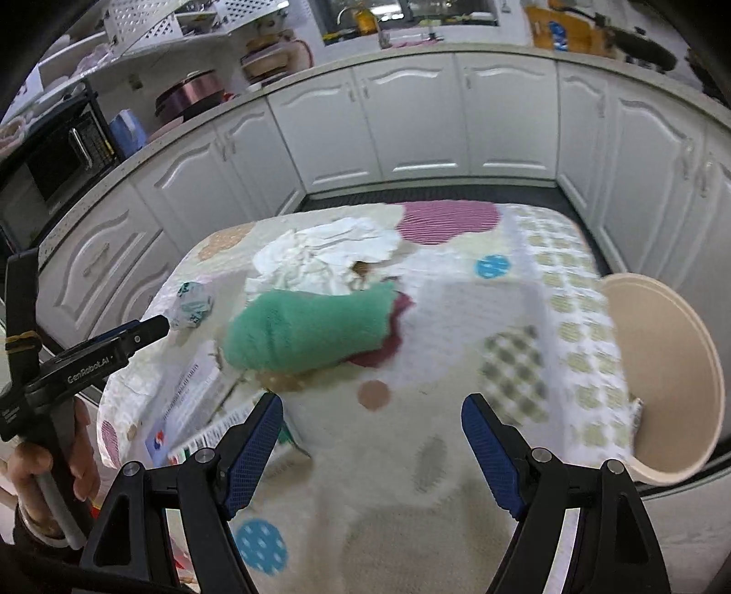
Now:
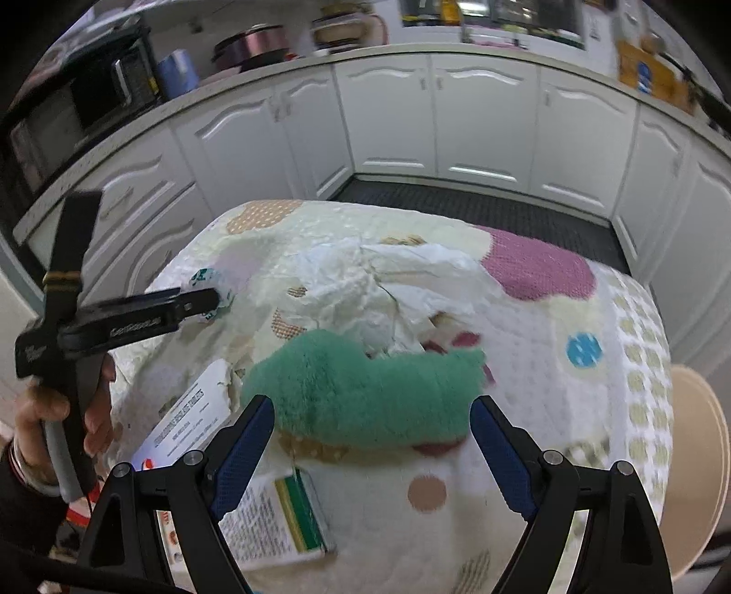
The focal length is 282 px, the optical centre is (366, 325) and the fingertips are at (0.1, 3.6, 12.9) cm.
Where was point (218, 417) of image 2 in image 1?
[211, 376]
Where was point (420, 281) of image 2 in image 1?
[341, 247]
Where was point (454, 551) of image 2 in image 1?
[406, 438]
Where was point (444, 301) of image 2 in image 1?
[361, 255]
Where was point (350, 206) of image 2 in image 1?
[293, 216]
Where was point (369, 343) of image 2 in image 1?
[308, 293]
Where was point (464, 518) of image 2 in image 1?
[409, 409]
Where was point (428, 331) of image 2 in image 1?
[355, 280]
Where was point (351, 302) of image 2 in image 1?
[293, 272]
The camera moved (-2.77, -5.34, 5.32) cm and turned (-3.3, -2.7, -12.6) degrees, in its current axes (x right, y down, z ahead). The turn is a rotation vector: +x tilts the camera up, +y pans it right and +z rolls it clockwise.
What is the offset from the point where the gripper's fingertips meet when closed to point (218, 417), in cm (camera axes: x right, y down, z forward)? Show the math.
Same point in image 1: (211, 376)
Lens distortion: too large to triangulate
Estimated depth ~ 14.4 cm
Right of the camera ~ -8.7 cm
Down from the camera ~ 5.4 cm
From the fingertips = (right, down, depth) - fingertips = (-8.7, 5.4, 14.4) - (0.1, 3.6, 12.9) = (-8.8, 1.8, 1.5) cm
Between the fingers? no
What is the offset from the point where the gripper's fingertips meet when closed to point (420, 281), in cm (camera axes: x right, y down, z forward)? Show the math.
Same point in image 1: (341, 247)
Lens distortion: small
Without the rotation = (341, 247) rotated by (3.3, 2.7, 12.6) degrees = (374, 227)
Disparity in y = 227 - 281 = -54 px
Pixels from centre = 227 - 325 = -98 px
Depth = (focal length * move down - pixels from centre * move ahead) / disparity = (282 * (-5.34) - (-98) * 5.32) / (-54) = (-1505.88 - (-521.36)) / (-54) = -984.52 / (-54) = 18.2 cm
Right of the camera = (x - centre x) * depth / focal length = (420 - 366) * 18.2 / 282 = 3.5 cm
Down from the camera = (y - centre y) * depth / focal length = (281 - 325) * 18.2 / 282 = -2.8 cm
From the fingertips = (right, down, depth) - fingertips = (3.5, -2.8, 18.2) - (0.1, 3.6, 12.9) = (3.4, -6.4, 5.3) cm
Between the fingers? no
